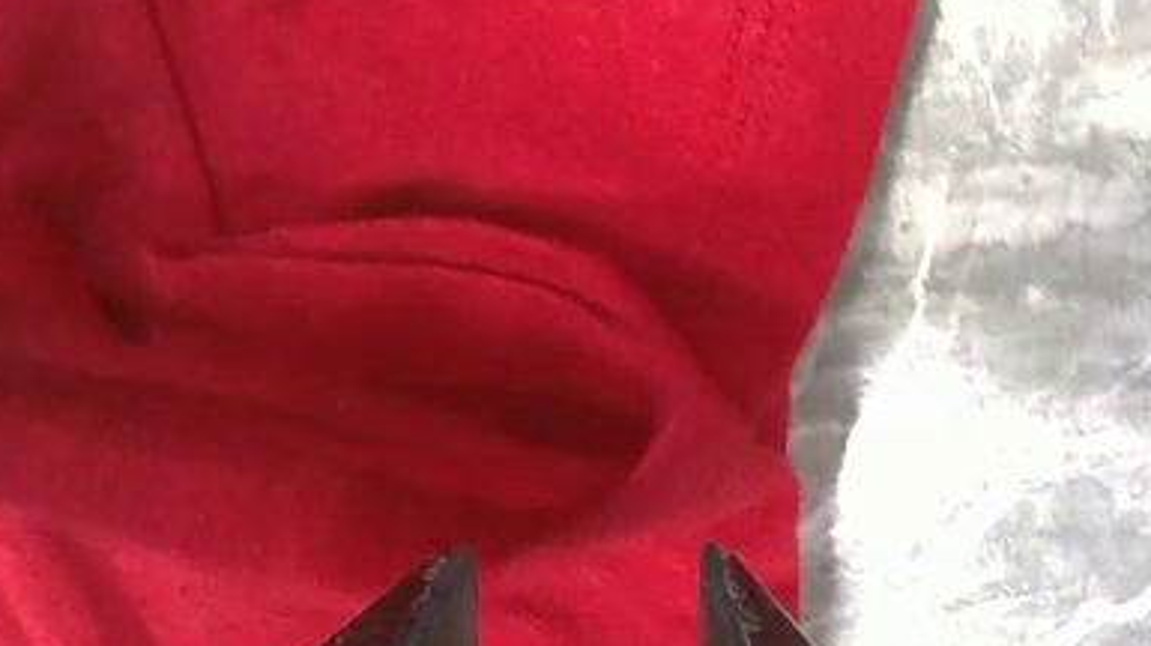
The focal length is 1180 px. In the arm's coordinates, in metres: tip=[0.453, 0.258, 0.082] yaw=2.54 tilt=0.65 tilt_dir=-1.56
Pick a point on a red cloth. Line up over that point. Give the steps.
Red cloth: pixel (333, 130)
Where the gripper would land: (709, 462)
Error right in the picture ≈ -0.077 m
Error up in the picture ≈ 0.048 m
Picture right, in the arm's axes = (cos(yaw), sin(yaw)) = (cos(2.54), sin(2.54)) = (-0.824, 0.566)
Picture up, in the arm's axes = (-sin(yaw), cos(yaw)) = (-0.566, -0.824)
Move = error right × picture right + error up × picture up = -0.077 × (-0.824, 0.566) + 0.048 × (-0.566, -0.824) = (0.036, -0.083) m
New position = tip + move = (0.453, 0.258) + (0.036, -0.083) = (0.489, 0.175) m
Distance to move = √(0.036² + (-0.083)²) = 0.090 m
Lined up before the move (within 0.02 m)? 0.090 ≥ 0.02, so no
